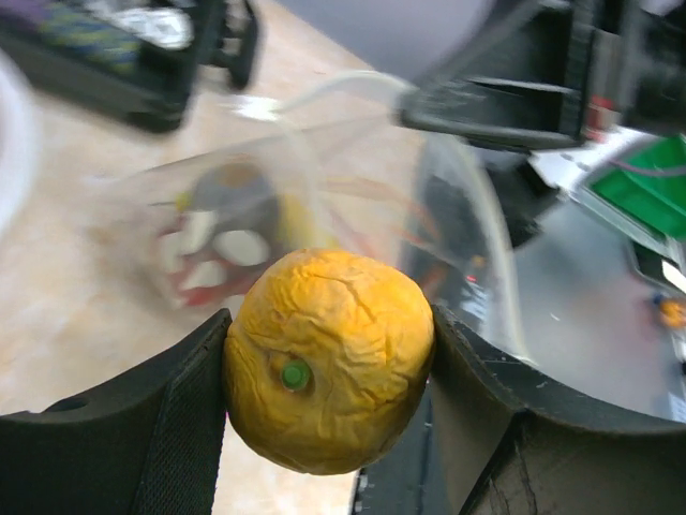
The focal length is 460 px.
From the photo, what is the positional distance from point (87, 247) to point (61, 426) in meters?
0.354

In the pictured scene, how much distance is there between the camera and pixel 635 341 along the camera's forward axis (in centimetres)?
68.9

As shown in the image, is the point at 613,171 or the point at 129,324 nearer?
the point at 129,324

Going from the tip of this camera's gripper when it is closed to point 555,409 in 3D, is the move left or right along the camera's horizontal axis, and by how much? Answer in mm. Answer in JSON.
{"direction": "right", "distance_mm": 36}

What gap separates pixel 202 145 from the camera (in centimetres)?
46.1

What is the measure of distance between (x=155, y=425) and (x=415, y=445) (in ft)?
1.296

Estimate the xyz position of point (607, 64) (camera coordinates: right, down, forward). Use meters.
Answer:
(0.121, -0.088, 0.213)

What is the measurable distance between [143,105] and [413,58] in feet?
1.507

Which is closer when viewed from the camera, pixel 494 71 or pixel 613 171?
pixel 494 71

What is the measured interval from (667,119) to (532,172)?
0.191 metres

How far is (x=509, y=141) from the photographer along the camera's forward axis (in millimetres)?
222

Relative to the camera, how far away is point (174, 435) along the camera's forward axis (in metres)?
0.087

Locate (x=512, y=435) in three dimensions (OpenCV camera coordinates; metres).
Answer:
(0.028, 0.029, 0.076)

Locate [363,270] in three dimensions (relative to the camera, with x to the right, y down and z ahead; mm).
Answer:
(5, 3, 118)

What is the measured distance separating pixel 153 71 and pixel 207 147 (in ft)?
0.273

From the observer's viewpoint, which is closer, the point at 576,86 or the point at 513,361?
the point at 513,361

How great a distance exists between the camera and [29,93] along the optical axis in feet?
1.290

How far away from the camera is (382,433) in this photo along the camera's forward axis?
0.112 m

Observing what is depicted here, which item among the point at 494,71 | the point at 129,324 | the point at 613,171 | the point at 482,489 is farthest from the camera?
the point at 613,171

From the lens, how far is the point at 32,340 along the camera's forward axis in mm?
317

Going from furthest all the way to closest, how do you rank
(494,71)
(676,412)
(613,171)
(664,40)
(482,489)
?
(613,171) → (676,412) → (664,40) → (494,71) → (482,489)

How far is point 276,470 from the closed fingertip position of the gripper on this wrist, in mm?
265

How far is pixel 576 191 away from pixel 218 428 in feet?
2.685

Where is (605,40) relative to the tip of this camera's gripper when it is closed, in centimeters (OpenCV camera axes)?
(12.2, -11.8, 6.1)

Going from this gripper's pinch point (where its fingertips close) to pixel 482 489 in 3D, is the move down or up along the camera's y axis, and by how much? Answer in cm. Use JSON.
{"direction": "down", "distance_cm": 2.6}

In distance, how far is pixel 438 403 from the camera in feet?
0.417

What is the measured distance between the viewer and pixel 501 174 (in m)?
0.449
